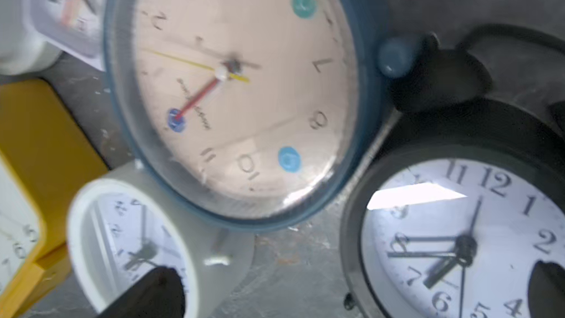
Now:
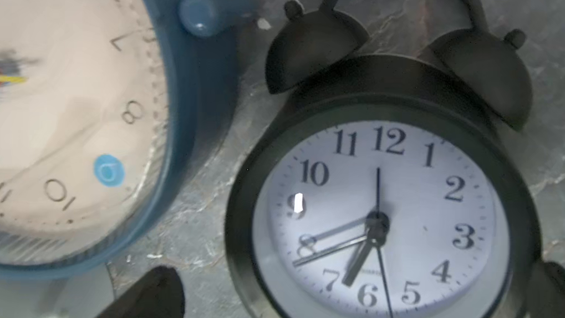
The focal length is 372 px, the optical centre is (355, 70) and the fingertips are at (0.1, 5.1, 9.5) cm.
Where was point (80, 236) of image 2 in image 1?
[255, 203]
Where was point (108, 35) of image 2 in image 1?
[313, 58]
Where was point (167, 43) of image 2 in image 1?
[365, 78]
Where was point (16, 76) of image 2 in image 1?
[240, 75]
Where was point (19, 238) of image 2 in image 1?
[212, 191]
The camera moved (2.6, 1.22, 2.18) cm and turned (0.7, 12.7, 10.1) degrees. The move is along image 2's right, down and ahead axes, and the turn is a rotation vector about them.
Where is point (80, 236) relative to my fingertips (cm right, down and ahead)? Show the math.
Same point in image 1: (255, 203)
Lens distortion: small
Corrected for the turn = (255, 203) rotated by (-0.7, -12.7, -10.1) degrees = (188, 244)
Disparity in x = 188 - 80 = 108 px
Pixels from centre = 188 - 355 = -167 px
Depth = (focal length × move right - pixels from centre × move ahead) / disparity = (372 × 2.6 - (-167) × 2.18) / 108 = (967.2 - (-364.06)) / 108 = 1331.26 / 108 = 12.3 cm
Right of the camera ≈ -9.1 cm
Down from the camera ≈ 5.1 cm
Offset = (right, down, depth) - fingertips = (-9.1, 5.1, 12.3) - (0.1, 5.1, 9.5) = (-9.2, 0.0, 2.8) cm
Between the fingers? no
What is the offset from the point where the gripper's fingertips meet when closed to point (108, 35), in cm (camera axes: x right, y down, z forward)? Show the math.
Same point in image 1: (313, 58)
Lens distortion: small
Corrected for the turn = (313, 58) rotated by (-0.7, -12.7, -10.1) degrees = (225, 78)
Disparity in x = 225 - 108 = 117 px
Pixels from centre = 225 - 355 = -130 px
Depth = (focal length × move right - pixels from centre × move ahead) / disparity = (372 × 2.6 - (-130) × 2.18) / 117 = (967.2 - (-283.4)) / 117 = 1250.6 / 117 = 10.7 cm
Right of the camera = (x - centre x) × depth / focal length = (108 - 355) × 10.7 / 372 = -7.1 cm
Down from the camera = (y - centre y) × depth / focal length = (35 - 70) × 10.7 / 372 = -1.0 cm
Offset = (right, down, depth) - fingertips = (-7.1, -1.0, 10.7) - (0.1, 5.1, 9.5) = (-7.2, -6.1, 1.2) cm
Between the fingers? no
